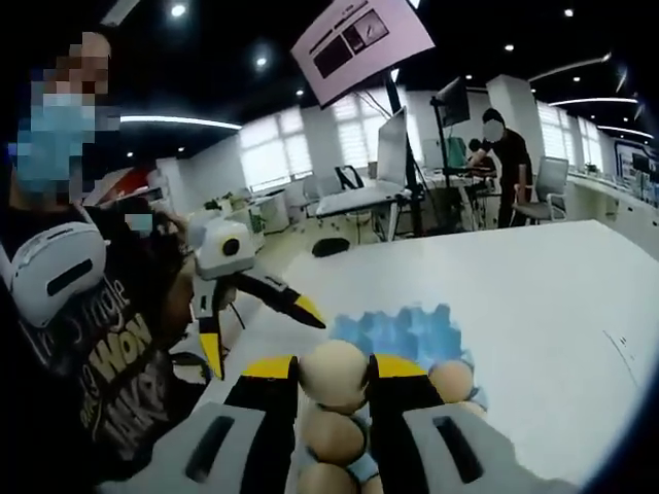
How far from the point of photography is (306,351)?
26.9cm

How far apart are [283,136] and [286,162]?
1.838 feet

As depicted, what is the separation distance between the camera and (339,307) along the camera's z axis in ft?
1.153

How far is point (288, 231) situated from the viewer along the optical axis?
393.3 centimetres

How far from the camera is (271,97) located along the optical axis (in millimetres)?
3298

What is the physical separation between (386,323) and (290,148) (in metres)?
4.345

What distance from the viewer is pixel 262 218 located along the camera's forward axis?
349.9cm

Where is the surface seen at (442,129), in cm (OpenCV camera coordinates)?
(88.1, -100.6, 137.7)

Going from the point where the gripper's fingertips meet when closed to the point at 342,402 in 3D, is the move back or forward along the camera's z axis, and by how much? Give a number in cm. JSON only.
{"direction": "back", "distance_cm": 3.5}

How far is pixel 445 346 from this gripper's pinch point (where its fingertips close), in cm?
13.3

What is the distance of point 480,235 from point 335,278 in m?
0.408

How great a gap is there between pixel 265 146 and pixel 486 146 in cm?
394.3

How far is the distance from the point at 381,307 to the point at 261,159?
4.525 m

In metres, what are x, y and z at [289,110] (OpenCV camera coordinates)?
(-0.858, -2.881, 3.618)

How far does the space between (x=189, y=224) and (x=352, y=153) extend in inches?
159.01

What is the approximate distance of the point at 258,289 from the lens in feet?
0.904

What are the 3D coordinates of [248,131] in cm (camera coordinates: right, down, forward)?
(-179.2, -262.5, 386.0)

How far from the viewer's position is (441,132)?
1375 millimetres

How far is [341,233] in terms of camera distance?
122.67 inches

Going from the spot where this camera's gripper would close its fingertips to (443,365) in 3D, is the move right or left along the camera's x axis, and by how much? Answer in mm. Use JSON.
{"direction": "right", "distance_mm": 83}

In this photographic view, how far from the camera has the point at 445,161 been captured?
57.39 inches

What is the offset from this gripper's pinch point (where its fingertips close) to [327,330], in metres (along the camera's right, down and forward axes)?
(-0.018, 0.056, 0.175)

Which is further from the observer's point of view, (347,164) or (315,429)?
(347,164)

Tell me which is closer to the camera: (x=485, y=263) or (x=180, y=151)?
(x=485, y=263)

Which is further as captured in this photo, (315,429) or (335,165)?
(335,165)

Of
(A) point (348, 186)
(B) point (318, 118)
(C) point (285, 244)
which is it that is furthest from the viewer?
(B) point (318, 118)

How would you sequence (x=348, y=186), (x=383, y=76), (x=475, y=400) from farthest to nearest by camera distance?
(x=348, y=186), (x=383, y=76), (x=475, y=400)
